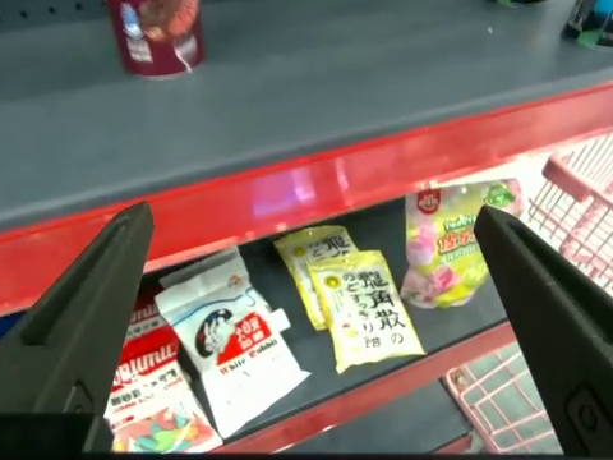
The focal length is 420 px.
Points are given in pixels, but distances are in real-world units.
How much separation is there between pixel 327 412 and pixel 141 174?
454 millimetres

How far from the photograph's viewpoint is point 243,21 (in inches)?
16.61

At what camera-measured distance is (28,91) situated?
0.31 m

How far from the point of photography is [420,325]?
0.65m

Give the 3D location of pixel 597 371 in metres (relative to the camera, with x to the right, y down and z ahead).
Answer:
(0.056, 0.027, 0.083)

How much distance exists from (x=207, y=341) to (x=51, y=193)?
1.256 ft

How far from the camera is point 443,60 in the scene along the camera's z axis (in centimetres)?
34.8

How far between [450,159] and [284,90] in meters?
0.13

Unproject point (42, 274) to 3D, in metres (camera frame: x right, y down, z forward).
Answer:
(-0.136, 0.023, 0.210)

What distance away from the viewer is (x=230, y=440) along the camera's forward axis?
52.0 cm

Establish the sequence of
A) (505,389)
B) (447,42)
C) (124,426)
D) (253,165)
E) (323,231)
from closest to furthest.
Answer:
(253,165) < (447,42) < (124,426) < (323,231) < (505,389)

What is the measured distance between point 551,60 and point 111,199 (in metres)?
0.35

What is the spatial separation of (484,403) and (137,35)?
1037 millimetres

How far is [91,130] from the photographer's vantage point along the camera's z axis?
26.5 centimetres

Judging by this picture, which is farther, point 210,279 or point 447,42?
point 210,279

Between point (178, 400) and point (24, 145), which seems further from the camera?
point (178, 400)

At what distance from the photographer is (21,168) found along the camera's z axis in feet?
0.77

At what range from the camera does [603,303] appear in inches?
3.65

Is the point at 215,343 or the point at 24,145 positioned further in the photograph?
the point at 215,343

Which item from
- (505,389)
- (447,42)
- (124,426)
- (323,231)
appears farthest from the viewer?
(505,389)

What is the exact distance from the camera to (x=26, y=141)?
10.14 inches

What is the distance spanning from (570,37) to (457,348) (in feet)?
1.39

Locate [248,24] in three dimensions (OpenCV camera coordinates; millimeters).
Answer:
(-57, -200, 412)
